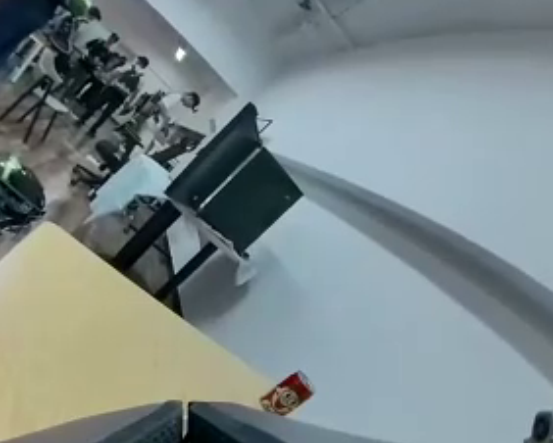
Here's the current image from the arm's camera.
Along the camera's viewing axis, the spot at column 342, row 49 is 3.38 meters out.
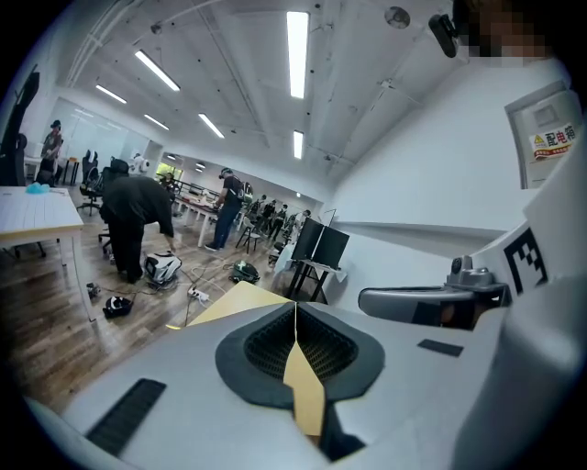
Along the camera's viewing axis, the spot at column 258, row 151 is 4.63 meters out.
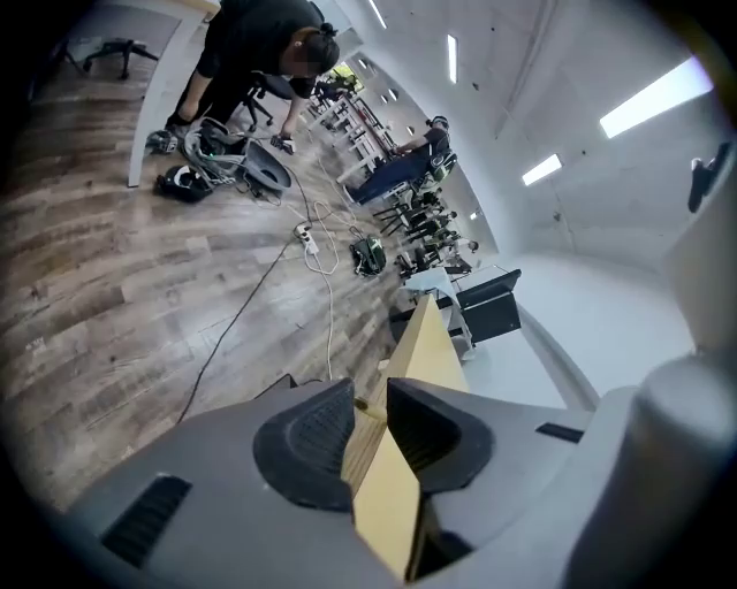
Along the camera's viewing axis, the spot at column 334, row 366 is 1.02 meters out.
